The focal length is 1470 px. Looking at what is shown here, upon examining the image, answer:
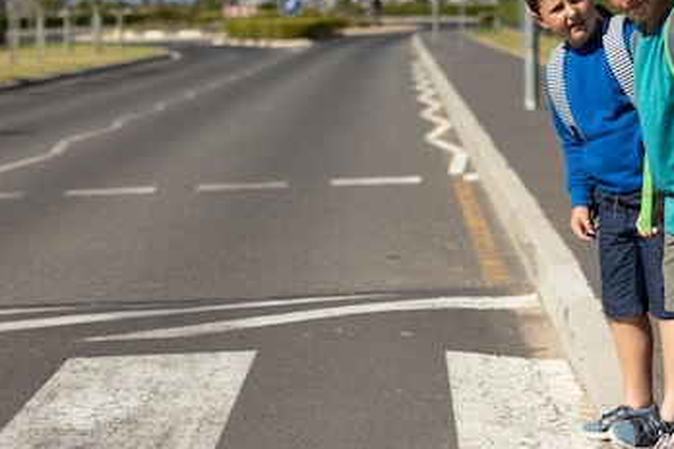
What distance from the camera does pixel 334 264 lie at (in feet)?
28.6

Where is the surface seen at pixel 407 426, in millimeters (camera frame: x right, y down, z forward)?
(249, 710, 5205)

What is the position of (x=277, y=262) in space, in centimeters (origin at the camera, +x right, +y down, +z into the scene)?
(-35, 22, 879)

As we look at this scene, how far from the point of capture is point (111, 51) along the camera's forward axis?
54.7 m

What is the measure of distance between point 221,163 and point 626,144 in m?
10.1

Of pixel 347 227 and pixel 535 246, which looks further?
pixel 347 227

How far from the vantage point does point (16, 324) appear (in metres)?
7.16

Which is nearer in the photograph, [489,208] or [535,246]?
[535,246]

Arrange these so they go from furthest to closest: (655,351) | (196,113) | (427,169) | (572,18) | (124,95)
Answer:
(124,95) → (196,113) → (427,169) → (655,351) → (572,18)

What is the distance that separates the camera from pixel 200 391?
5.74m

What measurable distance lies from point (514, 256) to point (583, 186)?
4.04 m

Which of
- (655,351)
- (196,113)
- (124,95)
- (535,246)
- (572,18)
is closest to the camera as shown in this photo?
(572,18)

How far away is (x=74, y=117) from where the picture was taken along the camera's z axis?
21.9 metres

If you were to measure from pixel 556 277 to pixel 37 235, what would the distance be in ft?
13.9

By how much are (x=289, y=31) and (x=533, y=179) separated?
180ft

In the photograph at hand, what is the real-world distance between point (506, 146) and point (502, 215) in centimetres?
405

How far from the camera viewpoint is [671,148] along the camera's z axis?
165 inches

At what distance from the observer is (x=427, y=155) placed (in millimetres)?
14841

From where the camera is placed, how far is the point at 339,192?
12019 mm

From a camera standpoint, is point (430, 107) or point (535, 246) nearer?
point (535, 246)

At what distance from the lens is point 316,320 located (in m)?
7.04

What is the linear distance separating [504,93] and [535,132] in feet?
22.6

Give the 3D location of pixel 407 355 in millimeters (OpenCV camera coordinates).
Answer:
(302, 556, 6296)
